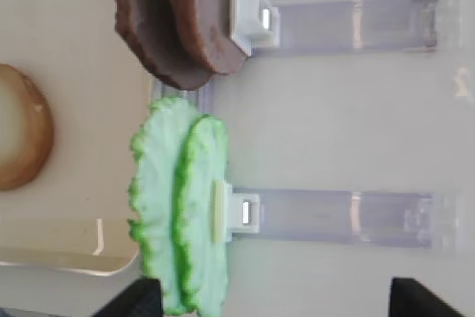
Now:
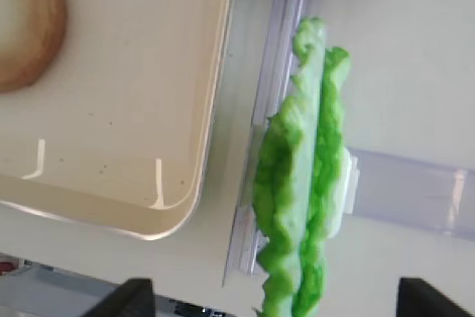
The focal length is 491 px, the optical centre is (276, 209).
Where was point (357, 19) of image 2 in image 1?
[245, 99]
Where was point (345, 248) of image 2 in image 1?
[261, 266]
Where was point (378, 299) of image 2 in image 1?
[292, 303]
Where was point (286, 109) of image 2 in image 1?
[132, 140]
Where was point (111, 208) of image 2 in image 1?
[87, 260]
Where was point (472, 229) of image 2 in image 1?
[350, 235]
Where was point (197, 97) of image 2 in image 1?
hidden
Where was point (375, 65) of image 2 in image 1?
[262, 127]
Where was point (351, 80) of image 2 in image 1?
[247, 140]
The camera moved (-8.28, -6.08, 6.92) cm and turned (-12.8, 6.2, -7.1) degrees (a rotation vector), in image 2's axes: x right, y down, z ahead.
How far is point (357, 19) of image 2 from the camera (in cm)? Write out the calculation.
Match in image 1: (245, 99)
Lens distortion: small
Corrected for the turn = (245, 99) rotated by (12.8, -6.2, 7.1) degrees = (209, -33)
Disparity in x = 209 - 357 = -148 px
Pixels from centre = 209 - 276 = -67 px
Depth = (focal length * move right - pixels from centre * move ahead) / disparity = (491 * (-8.28) - (-67) * 6.92) / (-148) = (-4065.48 - (-463.64)) / (-148) = -3601.84 / (-148) = 24.3 cm
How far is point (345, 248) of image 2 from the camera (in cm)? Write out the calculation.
Match in image 1: (261, 266)
Lens distortion: small
Corrected for the turn = (261, 266) rotated by (12.8, -6.2, 7.1) degrees = (207, 150)
Disparity in x = 207 - 345 = -138 px
Pixels from centre = 207 - 276 = -69 px
Depth = (focal length * move right - pixels from centre * move ahead) / disparity = (491 * (-8.28) - (-69) * 6.92) / (-138) = (-4065.48 - (-477.48)) / (-138) = -3588 / (-138) = 26.0 cm
